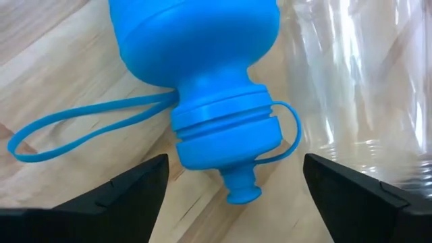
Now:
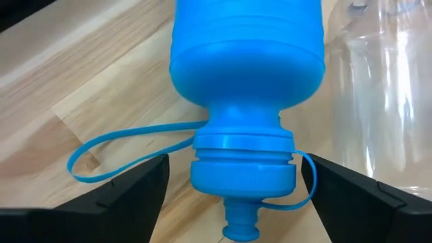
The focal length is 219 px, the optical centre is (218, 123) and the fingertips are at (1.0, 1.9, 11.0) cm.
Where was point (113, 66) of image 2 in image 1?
[43, 39]
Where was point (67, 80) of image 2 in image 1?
out of view
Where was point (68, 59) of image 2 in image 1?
out of view
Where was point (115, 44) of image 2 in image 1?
[42, 13]
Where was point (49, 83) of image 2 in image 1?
out of view
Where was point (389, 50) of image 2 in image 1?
[334, 13]
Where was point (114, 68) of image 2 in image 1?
[45, 41]
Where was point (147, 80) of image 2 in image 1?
[87, 55]
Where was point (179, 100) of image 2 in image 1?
[126, 74]
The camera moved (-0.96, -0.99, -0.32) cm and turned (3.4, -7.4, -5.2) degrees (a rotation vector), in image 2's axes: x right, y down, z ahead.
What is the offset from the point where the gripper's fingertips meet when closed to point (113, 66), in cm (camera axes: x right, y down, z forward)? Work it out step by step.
In image 1: (43, 39)
Lens distortion: small
Without the rotation = (43, 39) rotated by (-3.4, 7.4, 5.2) degrees = (95, 47)
Parallax in y = 47 - 66 = -19 px
Pixels from centre = 47 - 123 = -76 px
Depth = (focal length * move down - pixels from centre * move ahead) / parallax = (219 * (-0.99) - (-76) * (-0.32)) / (-19) = (-216.81 - 24.32) / (-19) = -241.13 / (-19) = 12.7 cm
Right of the camera = (x - centre x) * depth / focal length = (113 - 218) * 12.7 / 219 = -6.1 cm
Down from the camera = (y - centre y) * depth / focal length = (66 - 123) * 12.7 / 219 = -3.3 cm
From the fingertips = (right, down, depth) - fingertips = (-6.1, -3.3, 12.7) - (1.0, 1.9, 11.0) = (-7.1, -5.2, 1.7) cm
Between the fingers? no
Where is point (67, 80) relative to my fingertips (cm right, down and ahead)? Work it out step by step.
In image 1: out of view, so can't triangulate
Depth ≈ 12.5 cm
Right of the camera = (x - centre x) * depth / focal length = (67 - 218) * 12.5 / 219 = -8.6 cm
Down from the camera = (y - centre y) * depth / focal length = (80 - 123) * 12.5 / 219 = -2.5 cm
From the fingertips = (right, down, depth) - fingertips = (-8.6, -2.5, 12.5) - (1.0, 1.9, 11.0) = (-9.6, -4.4, 1.5) cm
Between the fingers? no
